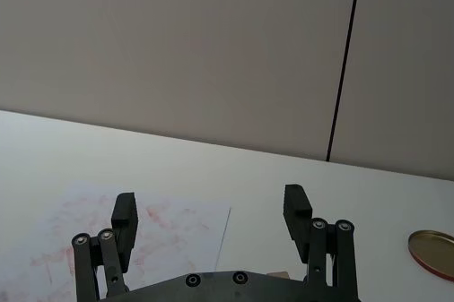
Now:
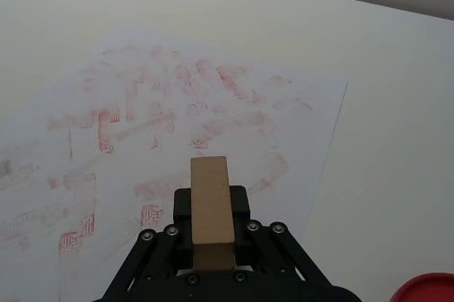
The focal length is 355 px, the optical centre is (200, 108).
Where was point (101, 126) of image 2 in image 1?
[70, 258]
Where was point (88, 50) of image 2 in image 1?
[51, 204]
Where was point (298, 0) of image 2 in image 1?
[197, 152]
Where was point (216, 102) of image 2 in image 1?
[147, 232]
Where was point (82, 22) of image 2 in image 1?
[43, 183]
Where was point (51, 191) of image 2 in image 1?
out of view
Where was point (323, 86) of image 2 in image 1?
[215, 212]
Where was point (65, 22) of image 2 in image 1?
[30, 184]
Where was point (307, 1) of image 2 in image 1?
[203, 152]
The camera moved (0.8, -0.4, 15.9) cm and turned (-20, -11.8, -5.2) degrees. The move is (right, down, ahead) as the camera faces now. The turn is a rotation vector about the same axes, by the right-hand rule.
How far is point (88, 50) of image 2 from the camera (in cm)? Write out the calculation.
Same point in image 1: (51, 204)
Lens distortion: small
Without the rotation = (51, 204) rotated by (20, 11.8, 5.2) degrees = (132, 66)
Shift in x = 132 − 88 = 44 px
Pixels from centre = 132 − 200 = -68 px
Depth = (focal length × move right − pixels from centre × move ahead) / shift = (355 × 0.8 − (-68) × 15.9) / 44 = (284 − (-1081.2)) / 44 = 1365.2 / 44 = 31.0 cm
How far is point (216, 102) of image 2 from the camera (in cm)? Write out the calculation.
Same point in image 1: (147, 232)
Lens distortion: small
Without the rotation = (147, 232) rotated by (20, 11.8, 5.2) degrees = (217, 101)
Shift in x = 217 − 216 = 1 px, too small to triangulate
Estimated depth ≈ 26.1 cm
